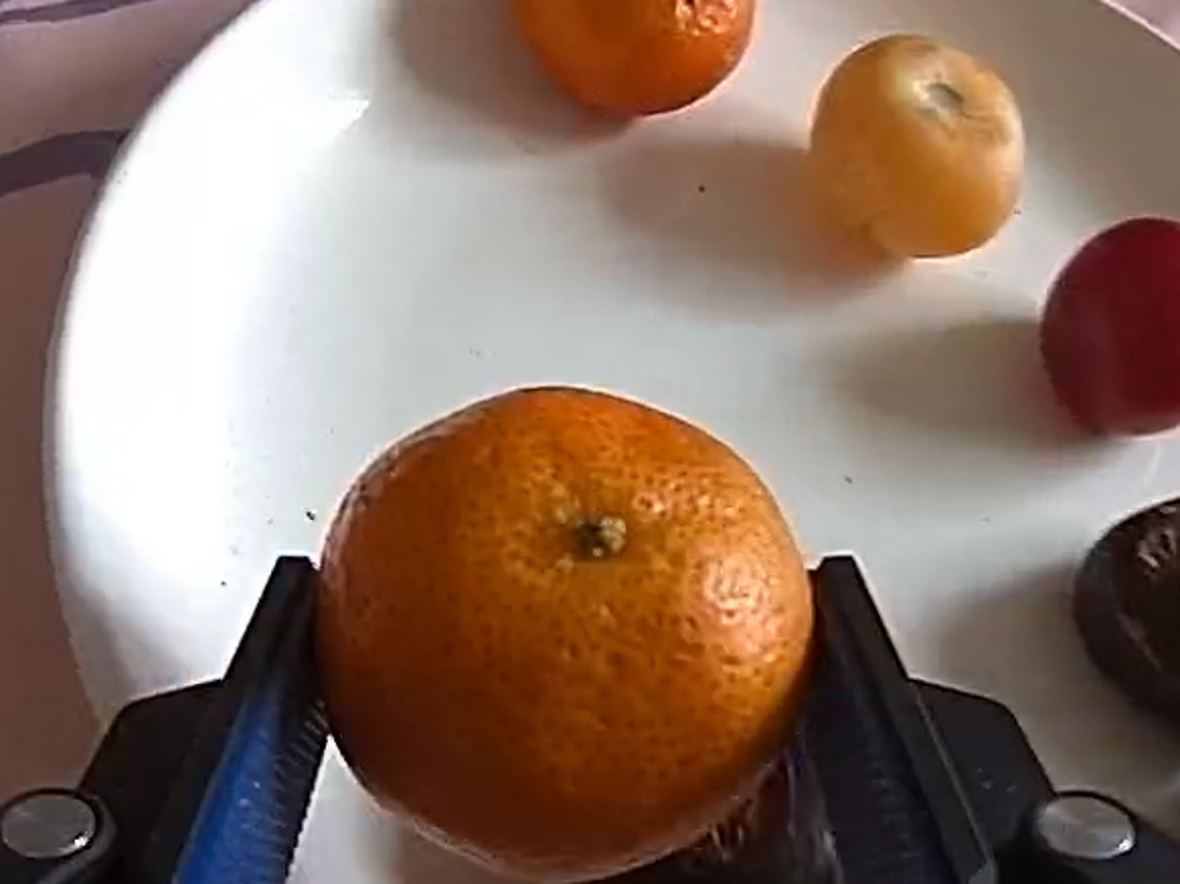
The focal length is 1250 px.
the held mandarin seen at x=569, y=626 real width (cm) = 4.2
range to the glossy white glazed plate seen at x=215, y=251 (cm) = 18.3
